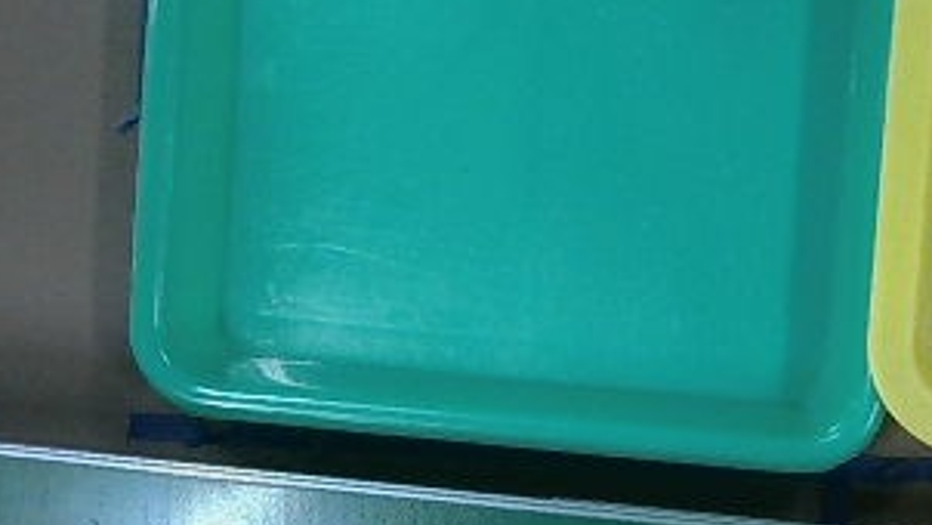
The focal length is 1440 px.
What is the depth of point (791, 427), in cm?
47.2
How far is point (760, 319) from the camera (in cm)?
48.7
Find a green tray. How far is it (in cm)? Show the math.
Pixel: (520, 32)
Opposite edges: (150, 37), (883, 76)
Size in the image = √((883 - 150)² + (76 - 37)²) = 734 px
Actual size ≈ 24.1 cm
Distance = focal length × actual size / size in the image = 1440 × 24.1 / 734 = 47.3 cm
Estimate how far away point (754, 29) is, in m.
0.479
